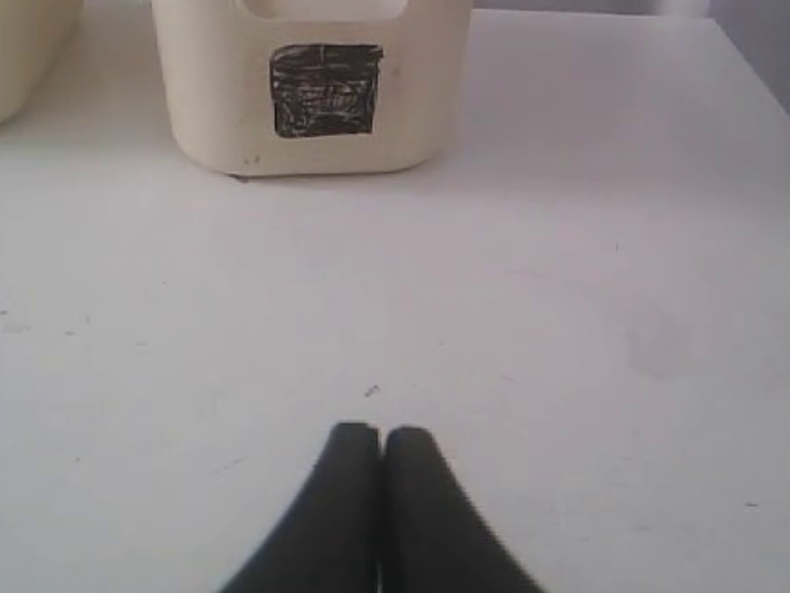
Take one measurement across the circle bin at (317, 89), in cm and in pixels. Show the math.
Real span: about 15.1 cm
Edges: (155, 1), (464, 44)
Span in the image = sqrt((464 - 155)^2 + (44 - 1)^2) = 312 px
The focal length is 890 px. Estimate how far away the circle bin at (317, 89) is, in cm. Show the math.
Distance = focal length * real span / span in the image = 890 * 15.1 / 312 = 43.1 cm
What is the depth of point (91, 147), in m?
0.53
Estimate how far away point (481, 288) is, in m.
0.43
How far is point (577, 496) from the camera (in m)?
0.33
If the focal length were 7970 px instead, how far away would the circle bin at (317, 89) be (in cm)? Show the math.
Distance = focal length * real span / span in the image = 7970 * 15.1 / 312 = 385.7 cm
